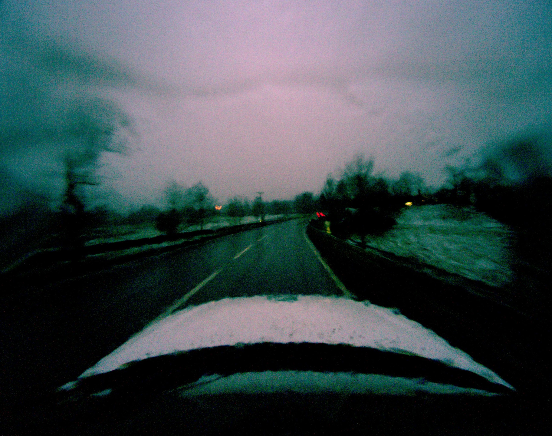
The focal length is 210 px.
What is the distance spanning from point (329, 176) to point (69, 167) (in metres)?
33.2

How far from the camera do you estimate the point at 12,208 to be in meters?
8.54

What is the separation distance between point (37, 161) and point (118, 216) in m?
21.5

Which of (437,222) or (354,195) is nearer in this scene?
(354,195)

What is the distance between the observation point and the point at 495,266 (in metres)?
5.18

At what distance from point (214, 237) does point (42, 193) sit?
56.8 ft

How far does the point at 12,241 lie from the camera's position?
851 cm

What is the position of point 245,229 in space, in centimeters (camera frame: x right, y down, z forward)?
(-450, 160, 2725)

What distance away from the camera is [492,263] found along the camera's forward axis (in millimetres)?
5213

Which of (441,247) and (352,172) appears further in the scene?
(441,247)

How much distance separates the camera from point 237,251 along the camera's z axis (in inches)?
349

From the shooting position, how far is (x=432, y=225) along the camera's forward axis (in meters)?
40.4

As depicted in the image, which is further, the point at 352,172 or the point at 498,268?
the point at 352,172

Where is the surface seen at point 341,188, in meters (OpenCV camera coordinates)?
(5.27, -2.37, 17.79)

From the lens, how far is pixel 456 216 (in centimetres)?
4176

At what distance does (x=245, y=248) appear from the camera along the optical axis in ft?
31.6

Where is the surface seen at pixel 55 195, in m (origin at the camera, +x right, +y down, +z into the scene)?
(-21.80, -2.05, 20.06)

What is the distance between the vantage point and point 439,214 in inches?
1796

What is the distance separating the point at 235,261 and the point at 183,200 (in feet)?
53.5

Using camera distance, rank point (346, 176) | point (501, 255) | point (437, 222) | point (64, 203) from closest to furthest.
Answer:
point (501, 255)
point (346, 176)
point (64, 203)
point (437, 222)

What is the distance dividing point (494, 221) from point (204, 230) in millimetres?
14846

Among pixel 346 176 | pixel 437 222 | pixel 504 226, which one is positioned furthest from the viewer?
pixel 437 222

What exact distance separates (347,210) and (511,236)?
1476cm
